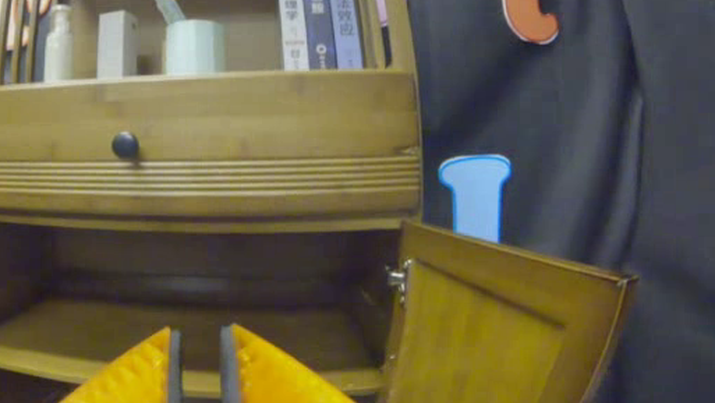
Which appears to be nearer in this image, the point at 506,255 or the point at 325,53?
the point at 506,255

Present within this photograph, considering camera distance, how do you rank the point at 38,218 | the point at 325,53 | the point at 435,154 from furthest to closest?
the point at 435,154, the point at 325,53, the point at 38,218

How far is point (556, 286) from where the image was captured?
0.805 feet

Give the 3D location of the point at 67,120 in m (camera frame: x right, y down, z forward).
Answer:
(-0.278, -0.087, 0.361)

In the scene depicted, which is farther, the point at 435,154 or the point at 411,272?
the point at 435,154

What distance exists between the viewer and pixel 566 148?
91.7 cm

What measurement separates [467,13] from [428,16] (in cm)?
9.2

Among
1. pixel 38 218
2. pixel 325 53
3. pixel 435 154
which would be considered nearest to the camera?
pixel 38 218

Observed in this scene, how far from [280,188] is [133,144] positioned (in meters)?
0.14

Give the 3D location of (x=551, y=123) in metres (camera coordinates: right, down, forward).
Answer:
(0.435, -0.167, 0.908)

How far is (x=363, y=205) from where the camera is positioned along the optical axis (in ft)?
1.38

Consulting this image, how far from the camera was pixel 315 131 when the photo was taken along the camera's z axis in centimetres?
40.9

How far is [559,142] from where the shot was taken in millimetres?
914

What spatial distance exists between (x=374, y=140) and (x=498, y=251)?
17.9cm

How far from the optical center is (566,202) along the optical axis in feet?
3.03

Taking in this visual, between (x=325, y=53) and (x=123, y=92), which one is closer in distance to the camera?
(x=123, y=92)

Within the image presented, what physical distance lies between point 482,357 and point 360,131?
24.9 centimetres

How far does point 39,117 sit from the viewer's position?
0.35 meters

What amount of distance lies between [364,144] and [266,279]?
19.18 inches

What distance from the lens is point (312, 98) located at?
408 millimetres

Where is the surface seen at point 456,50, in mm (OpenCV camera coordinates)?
(219, -326, 855)

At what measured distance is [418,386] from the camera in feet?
1.33

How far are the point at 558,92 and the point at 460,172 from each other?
324 millimetres
